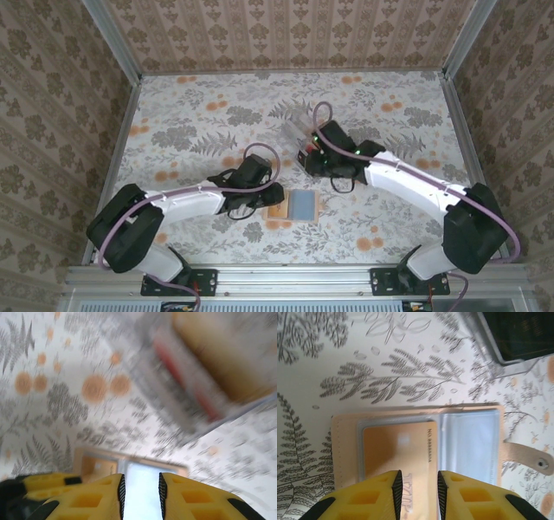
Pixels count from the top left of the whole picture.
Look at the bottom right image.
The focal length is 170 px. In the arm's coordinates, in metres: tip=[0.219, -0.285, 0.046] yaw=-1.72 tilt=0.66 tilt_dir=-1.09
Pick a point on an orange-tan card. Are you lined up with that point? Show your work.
Orange-tan card: at (398, 451)
Going straight down, the gripper lands at: (402, 465)
Gap right in the image ≈ -0.002 m
Gap up in the image ≈ 0.010 m
Image right, in the arm's axes = (cos(yaw), sin(yaw)) = (cos(-1.72), sin(-1.72)) = (-0.149, -0.989)
Image up, in the arm's axes = (-sin(yaw), cos(yaw)) = (0.989, -0.149)
Move = gap right × image right + gap up × image up = -0.002 × (-0.149, -0.989) + 0.010 × (0.989, -0.149) = (0.010, 0.000) m
Goal = tip + move = (0.219, -0.285) + (0.010, 0.000) = (0.229, -0.285) m
Distance to move = √(0.010² + 0.000²) = 0.010 m
Lined up (within 0.02 m)? 0.010 < 0.02, so yes
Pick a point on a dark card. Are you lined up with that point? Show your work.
Dark card: at (519, 333)
Going straight down, the gripper lands at: (402, 465)
Gap right in the image ≈ 0.097 m
Gap up in the image ≈ 0.096 m
Image right, in the arm's axes = (cos(yaw), sin(yaw)) = (cos(-1.72), sin(-1.72)) = (-0.149, -0.989)
Image up, in the arm's axes = (-sin(yaw), cos(yaw)) = (0.989, -0.149)
Move = gap right × image right + gap up × image up = 0.097 × (-0.149, -0.989) + 0.096 × (0.989, -0.149) = (0.080, -0.110) m
Goal = tip + move = (0.219, -0.285) + (0.080, -0.110) = (0.299, -0.395) m
Distance to move = √(0.080² + (-0.110)²) = 0.136 m
Lined up (within 0.02 m)? 0.136 ≥ 0.02, so no
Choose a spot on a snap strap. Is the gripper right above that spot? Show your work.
Snap strap: at (541, 463)
Going straight down, the gripper lands at: (402, 465)
Gap right in the image ≈ 0.131 m
Gap up in the image ≈ -0.018 m
Image right, in the arm's axes = (cos(yaw), sin(yaw)) = (cos(-1.72), sin(-1.72)) = (-0.149, -0.989)
Image up, in the arm's axes = (-sin(yaw), cos(yaw)) = (0.989, -0.149)
Move = gap right × image right + gap up × image up = 0.131 × (-0.149, -0.989) + (-0.018) × (0.989, -0.149) = (-0.037, -0.127) m
Goal = tip + move = (0.219, -0.285) + (-0.037, -0.127) = (0.182, -0.412) m
Distance to move = √((-0.037)² + (-0.127)²) = 0.132 m
Lined up (within 0.02 m)? 0.132 ≥ 0.02, so no
